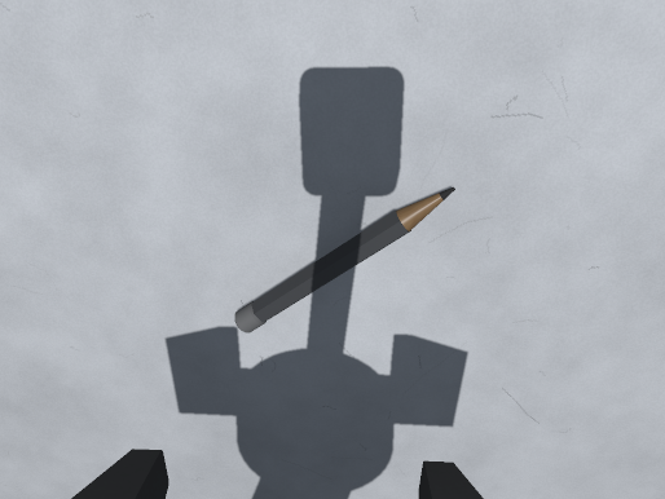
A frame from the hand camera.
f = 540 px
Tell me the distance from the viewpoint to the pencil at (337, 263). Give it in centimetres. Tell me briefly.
About 19.6 centimeters from the camera.
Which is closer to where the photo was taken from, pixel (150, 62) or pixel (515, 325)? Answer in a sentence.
Pixel (150, 62) is nearer.
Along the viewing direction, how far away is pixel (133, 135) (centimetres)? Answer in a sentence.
I'd estimate 18.6 centimeters.
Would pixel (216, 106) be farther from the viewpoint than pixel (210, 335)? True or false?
False.
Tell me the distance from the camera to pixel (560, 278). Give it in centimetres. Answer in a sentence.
The depth is 20.6 centimeters.
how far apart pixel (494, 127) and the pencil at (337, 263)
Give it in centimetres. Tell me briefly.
About 7.1 centimeters apart.
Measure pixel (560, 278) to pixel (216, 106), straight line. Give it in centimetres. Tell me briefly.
Somewhere around 14.0 centimeters.
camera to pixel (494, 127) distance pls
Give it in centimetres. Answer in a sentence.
It's roughly 17.8 centimeters from the lens.
